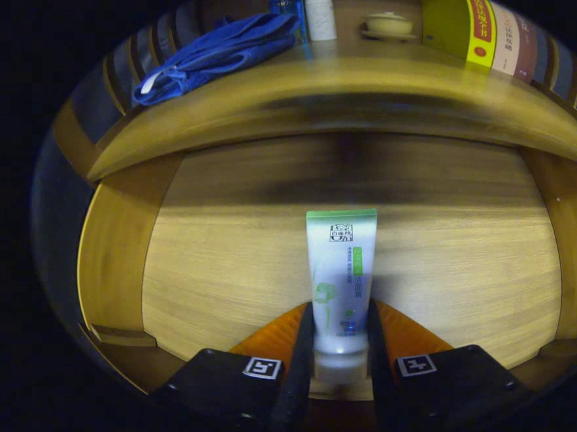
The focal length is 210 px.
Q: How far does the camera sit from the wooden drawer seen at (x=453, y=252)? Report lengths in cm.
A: From the lens, the wooden drawer seen at (x=453, y=252) is about 14.1 centimeters away.
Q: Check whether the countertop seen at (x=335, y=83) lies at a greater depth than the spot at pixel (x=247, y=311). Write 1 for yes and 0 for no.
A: 0
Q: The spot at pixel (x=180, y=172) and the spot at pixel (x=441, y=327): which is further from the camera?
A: Comparing how far the spot at pixel (x=180, y=172) and the spot at pixel (x=441, y=327) are from the camera, the farther is the spot at pixel (x=180, y=172).
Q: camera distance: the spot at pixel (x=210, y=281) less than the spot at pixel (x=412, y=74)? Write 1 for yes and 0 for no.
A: 0
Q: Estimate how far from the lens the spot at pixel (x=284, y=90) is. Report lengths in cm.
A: From the viewpoint of this photo, the spot at pixel (x=284, y=90) is 9.6 centimeters away.
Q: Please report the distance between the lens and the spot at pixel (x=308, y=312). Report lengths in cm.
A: The scene depth at the spot at pixel (x=308, y=312) is 12.5 centimeters.
